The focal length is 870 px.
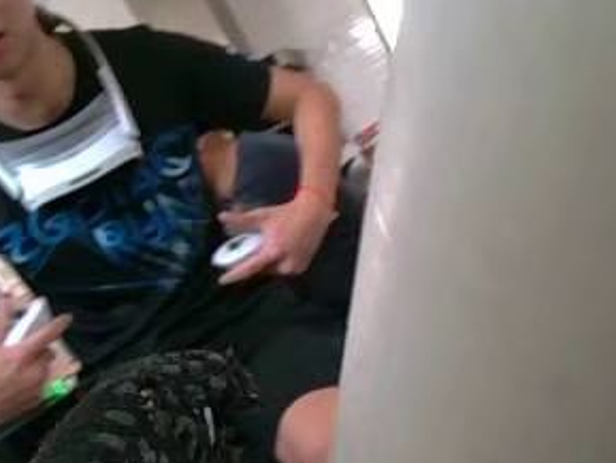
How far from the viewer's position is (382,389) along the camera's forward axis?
0.220ft

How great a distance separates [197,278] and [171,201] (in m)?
0.094

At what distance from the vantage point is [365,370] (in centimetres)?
7.0

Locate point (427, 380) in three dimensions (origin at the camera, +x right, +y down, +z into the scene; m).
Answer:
(0.009, 0.011, 0.062)

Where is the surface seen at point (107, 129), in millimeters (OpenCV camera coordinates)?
(-223, -110, 1015)

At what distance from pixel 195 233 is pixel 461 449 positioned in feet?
3.259

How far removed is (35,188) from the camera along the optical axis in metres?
1.004

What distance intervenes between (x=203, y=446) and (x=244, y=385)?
0.018 meters

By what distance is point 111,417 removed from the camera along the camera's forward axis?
8.0 centimetres

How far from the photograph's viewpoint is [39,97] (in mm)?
990

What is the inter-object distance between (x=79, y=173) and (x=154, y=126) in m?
0.099

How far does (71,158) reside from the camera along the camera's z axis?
100.9cm

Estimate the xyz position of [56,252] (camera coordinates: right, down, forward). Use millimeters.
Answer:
(-288, 28, 1029)

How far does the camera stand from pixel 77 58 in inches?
40.14

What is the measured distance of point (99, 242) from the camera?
1030 mm

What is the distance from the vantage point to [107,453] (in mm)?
75
